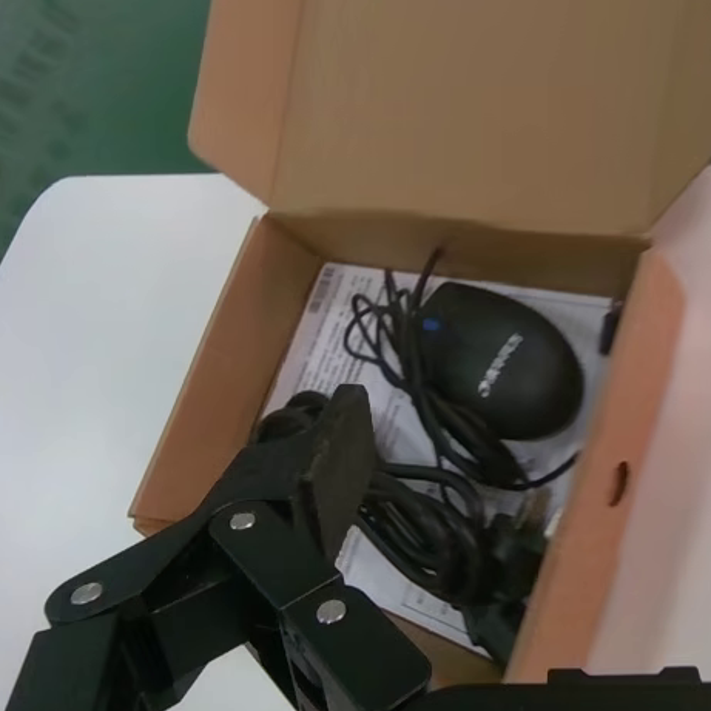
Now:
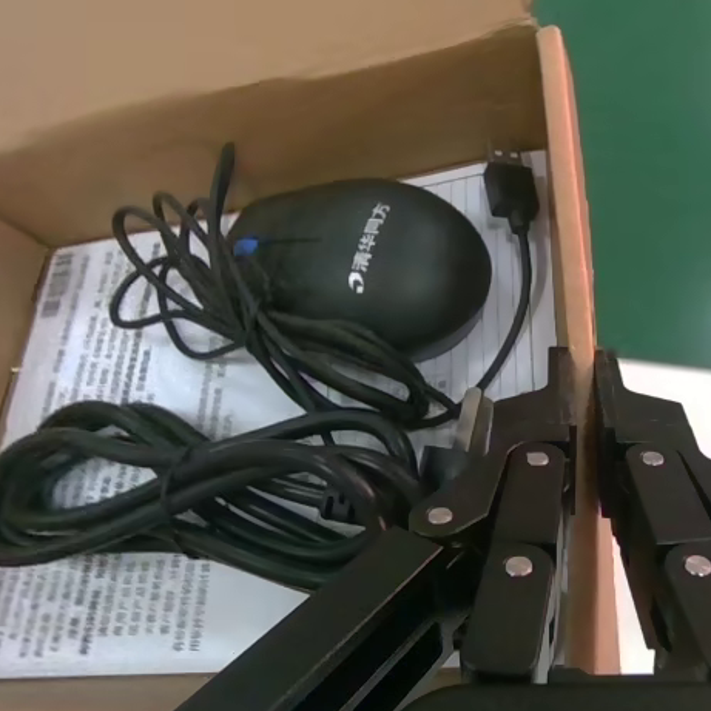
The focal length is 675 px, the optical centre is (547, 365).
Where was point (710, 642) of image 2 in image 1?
on the gripper
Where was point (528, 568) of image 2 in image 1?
on the gripper
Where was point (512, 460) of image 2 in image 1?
on the gripper
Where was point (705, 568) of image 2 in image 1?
on the gripper
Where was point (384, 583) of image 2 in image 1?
on the gripper
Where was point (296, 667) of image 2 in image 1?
on the gripper
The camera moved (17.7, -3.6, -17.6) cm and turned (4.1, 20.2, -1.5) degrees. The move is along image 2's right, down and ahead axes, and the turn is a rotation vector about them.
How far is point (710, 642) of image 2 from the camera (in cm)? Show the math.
Same point in image 1: it moves with the camera, so can't triangulate
Depth by eye ≈ 7.5 cm
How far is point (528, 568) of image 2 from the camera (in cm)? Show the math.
Same point in image 1: it moves with the camera, so can't triangulate
Depth by eye ≈ 8.7 cm
